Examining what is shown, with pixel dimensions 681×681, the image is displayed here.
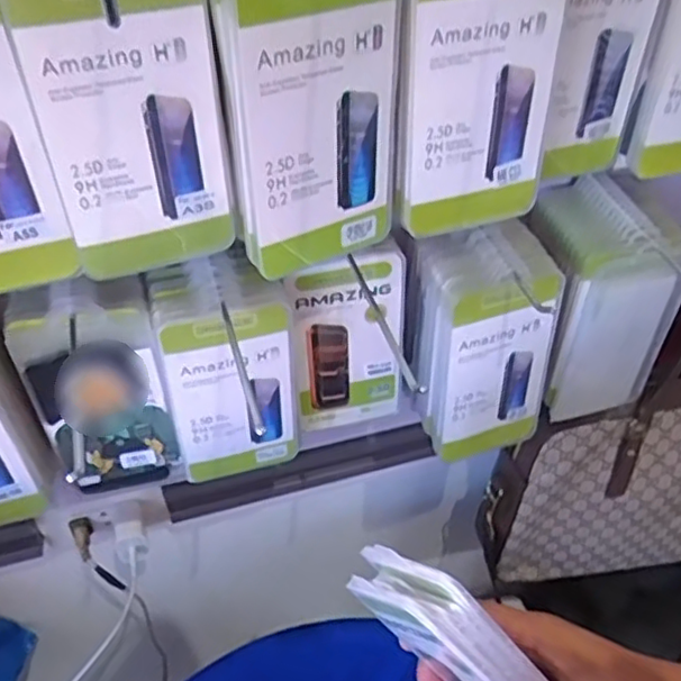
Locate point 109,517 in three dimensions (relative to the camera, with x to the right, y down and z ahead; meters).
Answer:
(-0.230, 0.177, 0.696)

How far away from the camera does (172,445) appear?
20.70 inches

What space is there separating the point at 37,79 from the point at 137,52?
4.7cm

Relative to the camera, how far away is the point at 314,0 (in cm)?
31.9

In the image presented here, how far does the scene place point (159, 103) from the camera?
352mm

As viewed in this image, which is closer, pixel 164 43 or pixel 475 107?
pixel 164 43

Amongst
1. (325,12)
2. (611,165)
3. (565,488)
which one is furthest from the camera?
(565,488)

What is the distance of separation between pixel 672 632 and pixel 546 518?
381 mm

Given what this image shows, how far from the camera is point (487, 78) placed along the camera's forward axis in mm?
383

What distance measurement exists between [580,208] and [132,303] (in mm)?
339

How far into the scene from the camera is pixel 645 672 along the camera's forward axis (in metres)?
0.379

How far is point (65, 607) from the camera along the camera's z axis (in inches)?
32.24

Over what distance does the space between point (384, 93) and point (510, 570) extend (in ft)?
2.096

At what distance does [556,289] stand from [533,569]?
47.9 cm

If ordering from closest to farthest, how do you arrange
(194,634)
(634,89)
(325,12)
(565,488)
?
(325,12) < (634,89) < (565,488) < (194,634)

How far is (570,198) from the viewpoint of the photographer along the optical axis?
0.536 metres

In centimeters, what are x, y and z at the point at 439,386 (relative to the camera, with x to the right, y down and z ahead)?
(7.7, 3.5, 53.4)

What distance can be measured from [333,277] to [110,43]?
215mm

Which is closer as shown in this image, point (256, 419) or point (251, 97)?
point (251, 97)

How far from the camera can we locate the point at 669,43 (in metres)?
0.430

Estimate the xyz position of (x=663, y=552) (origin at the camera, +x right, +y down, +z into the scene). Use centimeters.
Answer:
(39.9, 26.2, 84.7)

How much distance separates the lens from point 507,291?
478 millimetres

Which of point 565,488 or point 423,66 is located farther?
point 565,488
